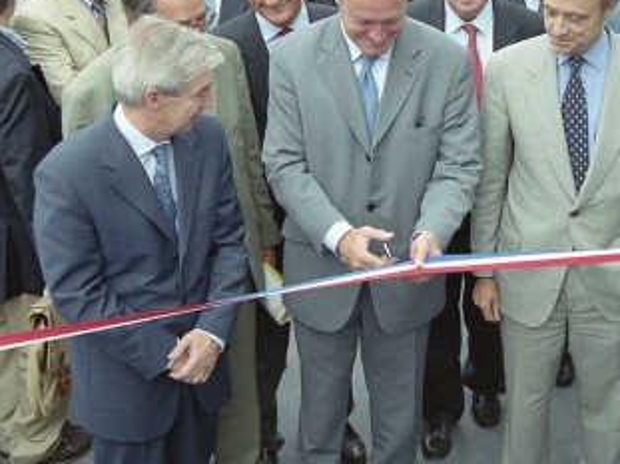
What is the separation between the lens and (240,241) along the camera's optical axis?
378 cm

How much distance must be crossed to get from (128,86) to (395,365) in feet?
4.72

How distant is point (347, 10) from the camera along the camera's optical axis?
3.76 m

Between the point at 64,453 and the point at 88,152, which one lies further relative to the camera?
the point at 64,453

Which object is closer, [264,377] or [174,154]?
[174,154]

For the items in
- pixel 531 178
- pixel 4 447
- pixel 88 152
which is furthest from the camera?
pixel 4 447

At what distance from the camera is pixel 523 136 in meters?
3.99

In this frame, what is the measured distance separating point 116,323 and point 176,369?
0.76 feet

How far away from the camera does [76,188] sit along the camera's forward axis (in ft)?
11.1

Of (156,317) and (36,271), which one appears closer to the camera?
(156,317)

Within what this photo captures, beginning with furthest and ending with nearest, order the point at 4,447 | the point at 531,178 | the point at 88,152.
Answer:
the point at 4,447 > the point at 531,178 > the point at 88,152

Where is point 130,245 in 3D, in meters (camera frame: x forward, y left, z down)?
(3.48, 0.52, 0.04)

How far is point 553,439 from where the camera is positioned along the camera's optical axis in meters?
4.93

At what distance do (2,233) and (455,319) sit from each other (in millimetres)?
1799

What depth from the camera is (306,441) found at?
4.24 metres

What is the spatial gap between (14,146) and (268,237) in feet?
3.18

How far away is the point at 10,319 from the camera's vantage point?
4805 millimetres

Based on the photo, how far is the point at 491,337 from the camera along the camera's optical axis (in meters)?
4.98

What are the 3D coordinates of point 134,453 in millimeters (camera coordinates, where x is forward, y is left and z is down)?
(3637, 530, 674)

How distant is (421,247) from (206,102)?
2.73 ft

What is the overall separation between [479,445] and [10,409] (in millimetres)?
1924

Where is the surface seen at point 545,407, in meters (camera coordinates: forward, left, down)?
(4.21, -0.86, 0.64)

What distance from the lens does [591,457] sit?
4.25 meters
